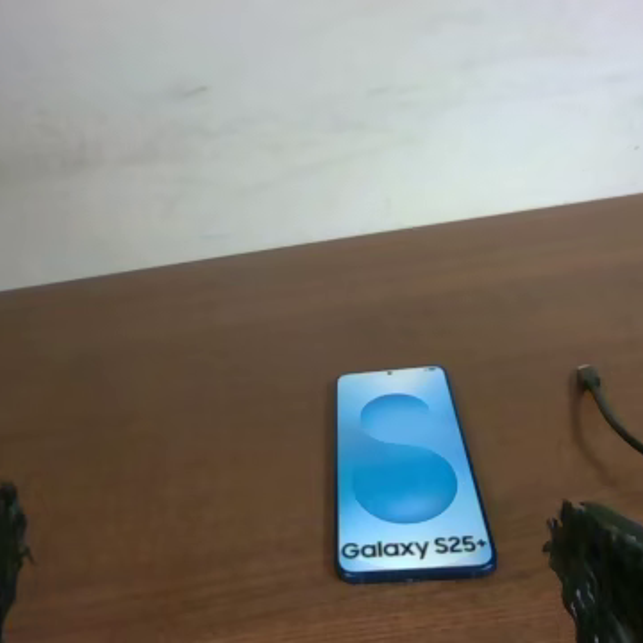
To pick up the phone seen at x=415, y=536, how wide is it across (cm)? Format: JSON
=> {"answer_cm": 7.4}
